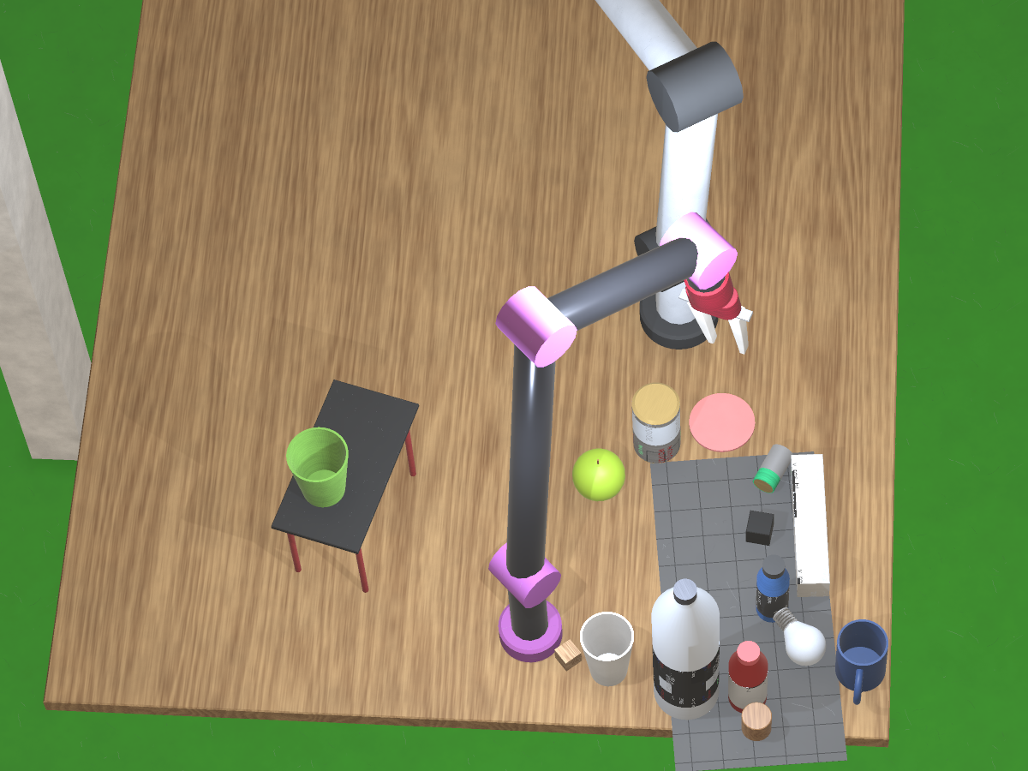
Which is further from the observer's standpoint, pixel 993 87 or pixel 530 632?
pixel 993 87

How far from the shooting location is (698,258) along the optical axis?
446.9 cm

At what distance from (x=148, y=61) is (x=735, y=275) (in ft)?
3.12

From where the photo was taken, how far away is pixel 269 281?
5283 millimetres

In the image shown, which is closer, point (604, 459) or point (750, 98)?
point (604, 459)

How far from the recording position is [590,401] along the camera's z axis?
5.16 m

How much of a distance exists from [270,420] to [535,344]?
3.163 ft

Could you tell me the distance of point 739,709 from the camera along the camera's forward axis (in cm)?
491.4

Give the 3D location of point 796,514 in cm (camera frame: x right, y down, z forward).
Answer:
(38.6, 17.6, 501.5)

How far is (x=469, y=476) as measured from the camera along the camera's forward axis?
5.12 metres

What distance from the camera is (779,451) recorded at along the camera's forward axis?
16.644 ft

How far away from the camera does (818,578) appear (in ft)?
16.29

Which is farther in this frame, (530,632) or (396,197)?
(396,197)

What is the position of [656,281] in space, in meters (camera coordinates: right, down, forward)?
(0.172, -0.125, 4.423)

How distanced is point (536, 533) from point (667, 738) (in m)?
1.21

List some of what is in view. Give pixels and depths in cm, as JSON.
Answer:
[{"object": "cup", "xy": [319, 465], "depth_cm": 492.4}]

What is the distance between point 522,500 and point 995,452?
162.2 cm

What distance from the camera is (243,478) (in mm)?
5130
